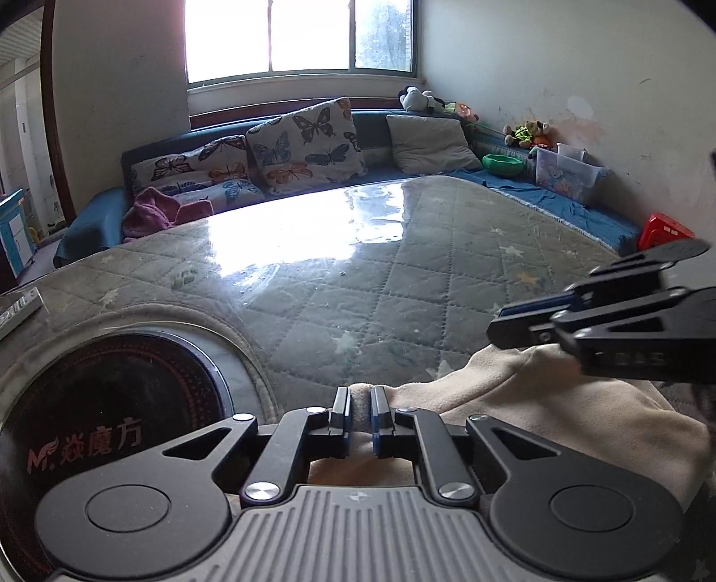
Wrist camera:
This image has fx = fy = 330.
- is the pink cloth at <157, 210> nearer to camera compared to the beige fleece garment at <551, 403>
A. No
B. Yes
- A.
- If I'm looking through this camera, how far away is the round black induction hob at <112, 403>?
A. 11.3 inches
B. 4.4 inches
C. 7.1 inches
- C.
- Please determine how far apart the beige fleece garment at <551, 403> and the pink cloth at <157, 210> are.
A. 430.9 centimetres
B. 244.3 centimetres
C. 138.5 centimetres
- C.
